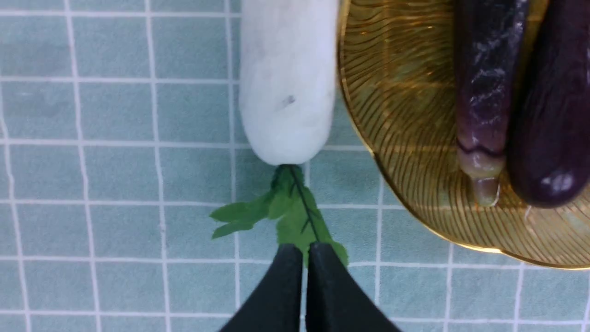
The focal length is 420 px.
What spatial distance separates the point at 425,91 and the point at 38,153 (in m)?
0.25

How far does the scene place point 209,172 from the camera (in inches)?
10.67

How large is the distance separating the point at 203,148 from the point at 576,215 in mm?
240

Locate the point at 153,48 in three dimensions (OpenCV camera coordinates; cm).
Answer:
(-8.9, -7.6, 25.9)

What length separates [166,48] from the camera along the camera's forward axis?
259 millimetres

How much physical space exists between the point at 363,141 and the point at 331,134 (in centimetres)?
4.1

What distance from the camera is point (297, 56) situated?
0.21m

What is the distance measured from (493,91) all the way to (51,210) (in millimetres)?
282

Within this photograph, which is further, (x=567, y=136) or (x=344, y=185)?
(x=344, y=185)

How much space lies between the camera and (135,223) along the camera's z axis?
27.8 cm

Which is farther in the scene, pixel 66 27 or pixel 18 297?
pixel 18 297

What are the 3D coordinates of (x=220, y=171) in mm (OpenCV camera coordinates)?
(-50, 0, 271)

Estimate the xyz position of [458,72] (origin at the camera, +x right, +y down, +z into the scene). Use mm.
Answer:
(88, -54, 229)

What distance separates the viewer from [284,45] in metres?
0.21

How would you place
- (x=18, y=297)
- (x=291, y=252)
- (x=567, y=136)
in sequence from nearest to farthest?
1. (x=291, y=252)
2. (x=567, y=136)
3. (x=18, y=297)

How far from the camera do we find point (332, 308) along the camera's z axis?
3.21 inches

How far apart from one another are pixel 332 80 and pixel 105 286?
0.21 m

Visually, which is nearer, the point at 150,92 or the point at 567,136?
the point at 567,136

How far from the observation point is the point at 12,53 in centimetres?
26.0

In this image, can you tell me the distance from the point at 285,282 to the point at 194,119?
0.19 m

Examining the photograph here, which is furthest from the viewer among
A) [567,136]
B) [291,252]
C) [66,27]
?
[66,27]

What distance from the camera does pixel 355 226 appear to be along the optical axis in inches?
10.89

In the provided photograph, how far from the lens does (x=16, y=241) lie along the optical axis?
0.28 m
